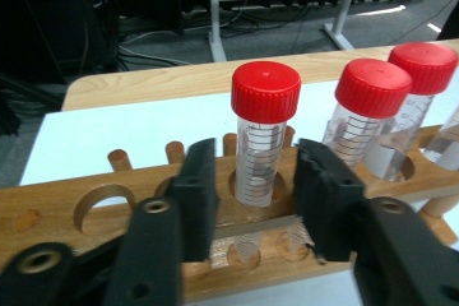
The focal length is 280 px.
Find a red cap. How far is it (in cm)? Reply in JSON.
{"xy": [265, 92], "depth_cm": 7.7}
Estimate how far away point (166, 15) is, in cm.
145.7
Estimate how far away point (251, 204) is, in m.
0.110
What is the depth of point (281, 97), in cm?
7.8
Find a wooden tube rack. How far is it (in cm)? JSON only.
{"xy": [42, 213], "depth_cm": 10.4}
